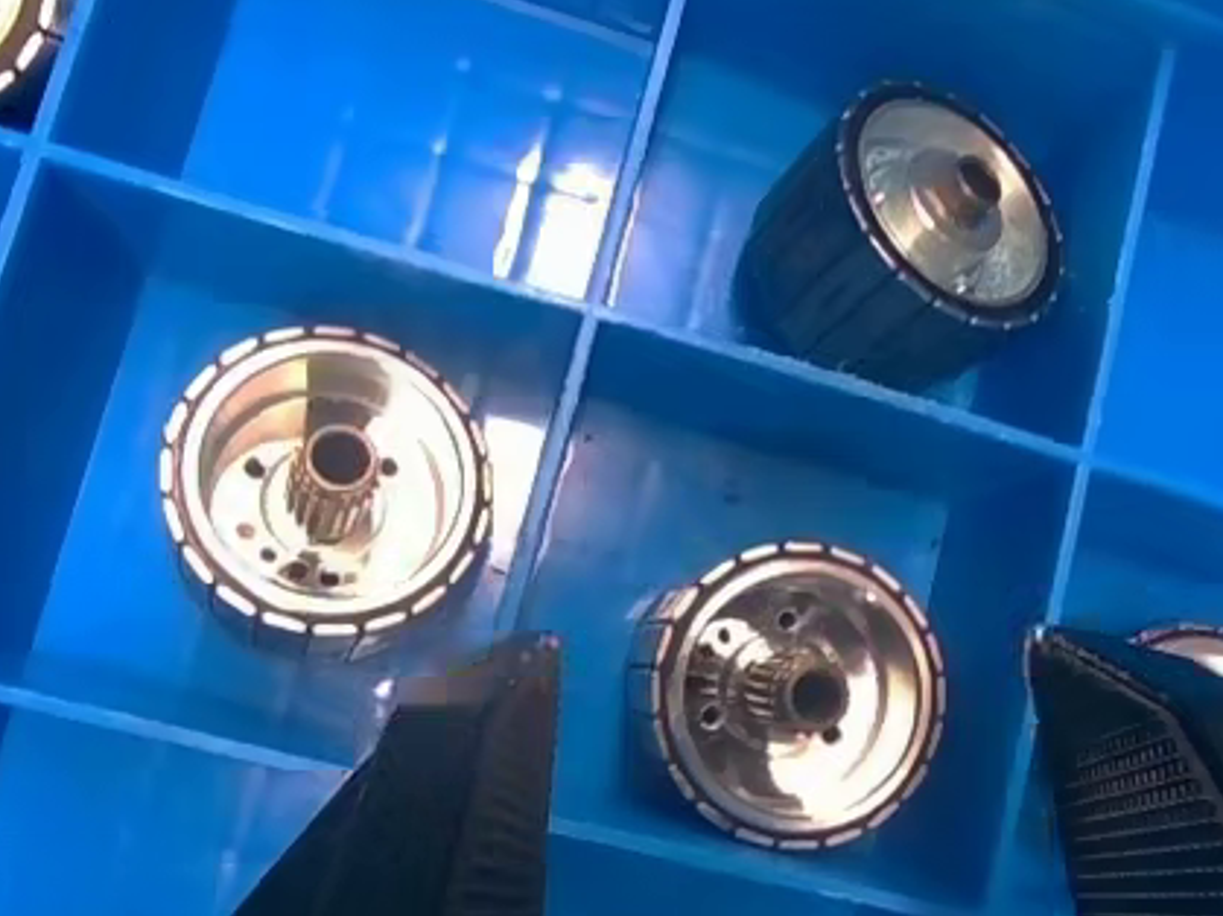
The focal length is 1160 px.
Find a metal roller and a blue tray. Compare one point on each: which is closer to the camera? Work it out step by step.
Metal roller: at (786, 675), depth ≈ 14.2 cm
Blue tray: at (442, 97), depth ≈ 16.3 cm
Compare the depths: 14.2 < 16.3
Closer: metal roller
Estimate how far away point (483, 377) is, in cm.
15.4
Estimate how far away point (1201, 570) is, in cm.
16.7
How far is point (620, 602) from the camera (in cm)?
15.9
